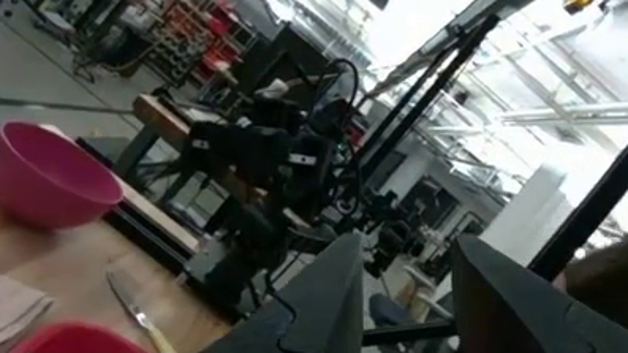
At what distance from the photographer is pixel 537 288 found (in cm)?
7.5

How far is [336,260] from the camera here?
0.298 ft

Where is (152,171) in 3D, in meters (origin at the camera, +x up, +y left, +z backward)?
(0.020, 0.650, -2.165)

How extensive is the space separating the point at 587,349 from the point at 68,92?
4.750m

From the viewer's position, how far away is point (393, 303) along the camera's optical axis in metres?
3.452

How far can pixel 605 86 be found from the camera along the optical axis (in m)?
3.876

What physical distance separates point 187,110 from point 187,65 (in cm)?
318.7

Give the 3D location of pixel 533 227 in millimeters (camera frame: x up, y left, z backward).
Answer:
(-447, -1941, -4347)

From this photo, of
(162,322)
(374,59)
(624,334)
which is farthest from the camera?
(374,59)

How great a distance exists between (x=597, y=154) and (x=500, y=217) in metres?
1.044

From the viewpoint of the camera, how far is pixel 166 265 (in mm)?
770

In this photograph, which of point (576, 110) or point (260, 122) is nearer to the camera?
point (260, 122)

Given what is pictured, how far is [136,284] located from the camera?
0.667m

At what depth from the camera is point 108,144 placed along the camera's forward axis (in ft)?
8.106

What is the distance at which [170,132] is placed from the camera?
1.839m

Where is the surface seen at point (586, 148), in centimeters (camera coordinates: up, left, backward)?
(25.9, -247.2, -441.5)

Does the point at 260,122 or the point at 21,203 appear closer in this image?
the point at 21,203

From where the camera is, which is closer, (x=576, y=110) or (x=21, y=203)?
(x=21, y=203)

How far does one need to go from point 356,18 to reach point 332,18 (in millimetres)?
231

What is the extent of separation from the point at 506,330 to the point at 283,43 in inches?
151.43

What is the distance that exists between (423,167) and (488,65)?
113.8cm

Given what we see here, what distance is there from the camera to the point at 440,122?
4.786 metres

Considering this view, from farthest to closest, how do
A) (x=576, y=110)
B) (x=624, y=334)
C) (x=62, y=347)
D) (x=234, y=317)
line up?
1. (x=576, y=110)
2. (x=234, y=317)
3. (x=62, y=347)
4. (x=624, y=334)
